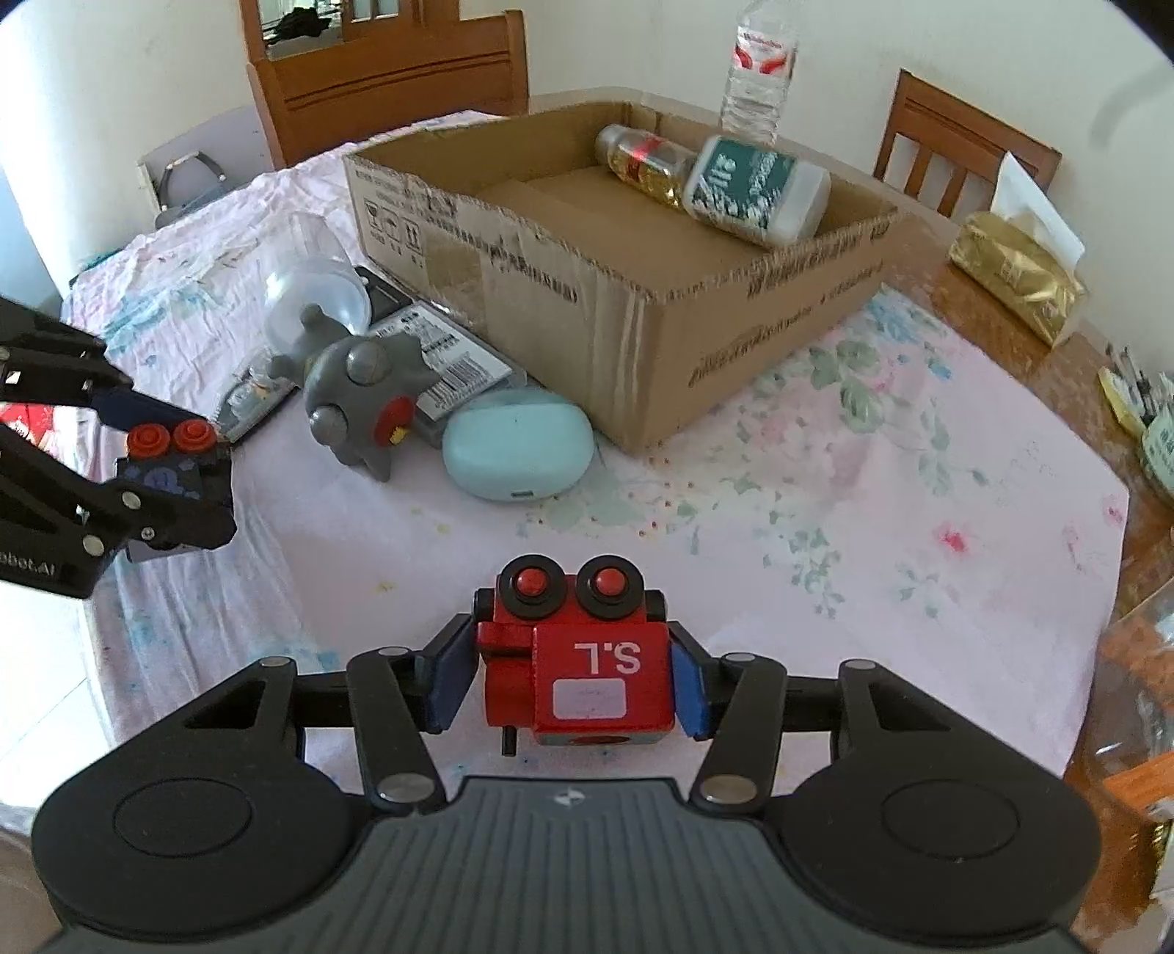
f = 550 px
To place the light blue case near x=511, y=445 at the gold tissue pack, the robot would have to move it horizontally to the right in the image.
Looking at the image, the red wooden toy engine is positioned relative to the gold tissue pack in this vertical direction: down.
The position of the red wooden toy engine near x=572, y=650, relative to the light blue case near x=511, y=445 in the camera's left/right, up/down and forward/back directions, is 2.2 cm right, 5.5 cm down and 7.8 cm back.
Pushing the gold tissue pack to the light blue case near x=511, y=445 moves it, in depth from the camera, closer
If the robot picked up the gold tissue pack, it would carry it to the brown cardboard box near x=642, y=312 by moving it to the left in the frame.
